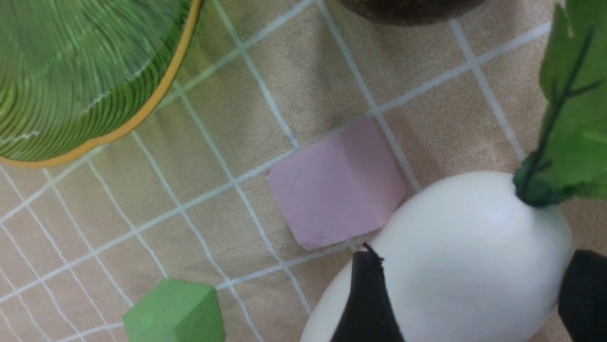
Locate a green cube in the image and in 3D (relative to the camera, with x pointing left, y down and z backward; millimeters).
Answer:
(175, 310), at (69, 71, -228)

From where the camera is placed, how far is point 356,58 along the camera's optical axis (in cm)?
16.3

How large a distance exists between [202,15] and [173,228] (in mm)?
119

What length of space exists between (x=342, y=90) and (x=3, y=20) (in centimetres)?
19.6

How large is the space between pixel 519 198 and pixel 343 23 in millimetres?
88

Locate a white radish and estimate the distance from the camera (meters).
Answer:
(474, 223), 0.119 meters

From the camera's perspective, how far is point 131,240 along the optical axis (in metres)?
0.266

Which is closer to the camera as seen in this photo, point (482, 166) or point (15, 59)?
point (482, 166)

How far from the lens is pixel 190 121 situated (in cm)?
20.9

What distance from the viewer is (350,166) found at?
0.142 metres

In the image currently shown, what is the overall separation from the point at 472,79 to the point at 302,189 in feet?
0.228

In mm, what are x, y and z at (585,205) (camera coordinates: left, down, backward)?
(-94, 10, -145)

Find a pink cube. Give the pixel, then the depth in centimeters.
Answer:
[336,185], 14.4 centimeters

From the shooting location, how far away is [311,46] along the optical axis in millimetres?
169

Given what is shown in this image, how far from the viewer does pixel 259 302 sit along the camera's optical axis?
235mm

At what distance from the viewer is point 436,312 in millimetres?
119

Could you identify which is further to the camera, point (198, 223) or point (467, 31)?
point (198, 223)

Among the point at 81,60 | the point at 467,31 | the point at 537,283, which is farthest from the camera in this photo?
the point at 81,60

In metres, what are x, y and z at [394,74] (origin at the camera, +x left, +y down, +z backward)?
(-0.032, -0.038, -0.158)

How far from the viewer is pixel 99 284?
0.988 ft
